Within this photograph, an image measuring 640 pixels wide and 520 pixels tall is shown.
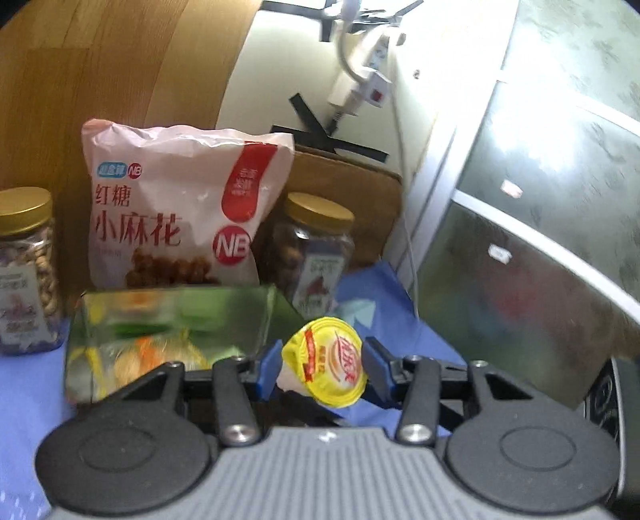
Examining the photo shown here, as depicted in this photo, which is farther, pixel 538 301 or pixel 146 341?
pixel 538 301

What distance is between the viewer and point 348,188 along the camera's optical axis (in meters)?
0.443

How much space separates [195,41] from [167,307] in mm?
283

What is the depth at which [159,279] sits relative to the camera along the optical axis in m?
0.264

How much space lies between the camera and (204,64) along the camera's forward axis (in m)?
0.246

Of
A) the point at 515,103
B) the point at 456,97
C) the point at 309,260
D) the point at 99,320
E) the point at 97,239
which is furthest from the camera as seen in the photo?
the point at 456,97

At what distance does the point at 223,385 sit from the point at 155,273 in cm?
23.2

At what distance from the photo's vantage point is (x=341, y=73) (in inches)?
12.71

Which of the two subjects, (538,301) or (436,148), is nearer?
(538,301)

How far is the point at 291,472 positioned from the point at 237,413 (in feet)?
0.079

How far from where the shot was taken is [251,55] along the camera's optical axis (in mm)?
272

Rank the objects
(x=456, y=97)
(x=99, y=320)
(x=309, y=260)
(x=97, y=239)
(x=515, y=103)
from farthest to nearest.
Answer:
1. (x=456, y=97)
2. (x=515, y=103)
3. (x=309, y=260)
4. (x=97, y=239)
5. (x=99, y=320)

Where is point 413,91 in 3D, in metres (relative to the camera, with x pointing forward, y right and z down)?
(0.441, 0.152, -0.324)

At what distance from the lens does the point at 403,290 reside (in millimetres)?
533

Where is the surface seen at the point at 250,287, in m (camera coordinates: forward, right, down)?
(0.294, -0.077, 0.013)

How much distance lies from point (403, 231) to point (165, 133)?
0.464 meters

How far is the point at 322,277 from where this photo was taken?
1.212 feet

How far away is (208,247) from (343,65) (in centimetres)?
24.8

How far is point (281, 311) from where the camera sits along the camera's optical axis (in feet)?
0.970

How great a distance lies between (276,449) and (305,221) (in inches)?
11.83

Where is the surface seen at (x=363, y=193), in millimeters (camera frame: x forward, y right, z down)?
(469, 57, -132)

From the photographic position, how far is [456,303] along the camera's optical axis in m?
0.526

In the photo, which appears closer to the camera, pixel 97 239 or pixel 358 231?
pixel 97 239
